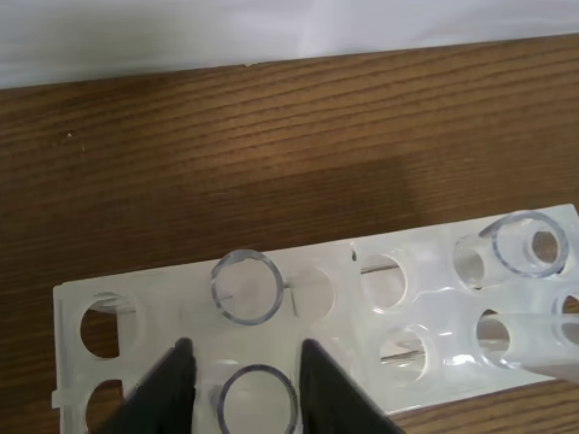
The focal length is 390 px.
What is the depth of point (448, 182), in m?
0.245
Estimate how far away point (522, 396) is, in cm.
20.9
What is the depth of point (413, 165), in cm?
24.6
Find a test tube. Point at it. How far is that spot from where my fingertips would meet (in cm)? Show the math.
Where the fingertips would meet: pixel (244, 362), depth ≈ 9.6 cm
Test tube: pixel (519, 248), depth ≈ 13.5 cm
Ahead = object depth − fingertip depth = 13.5 − 9.6 = 3.9 cm
Right of the fingertips ≈ 9.6 cm
Down from the fingertips ≈ -2.5 cm
Total distance = √(ahead² + right² + down²) = √(3.9² + 9.6² + (-2.5)²) = 10.7 cm
